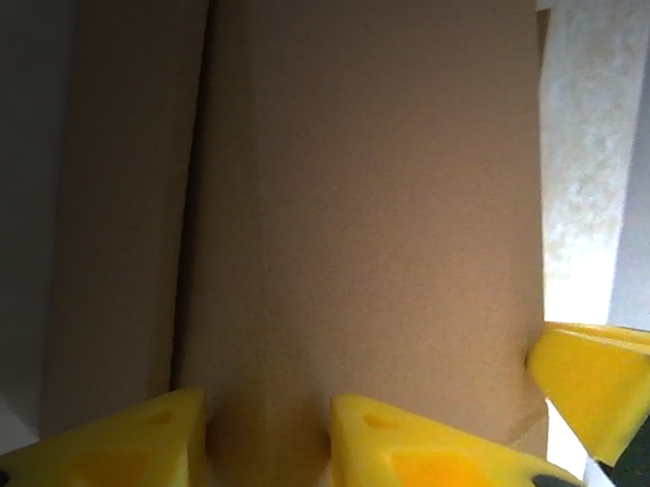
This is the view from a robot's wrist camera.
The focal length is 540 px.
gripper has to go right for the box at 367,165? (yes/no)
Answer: Yes.
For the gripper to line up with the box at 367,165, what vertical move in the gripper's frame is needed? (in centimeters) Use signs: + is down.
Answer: -2.9
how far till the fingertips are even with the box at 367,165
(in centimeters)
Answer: 4.9
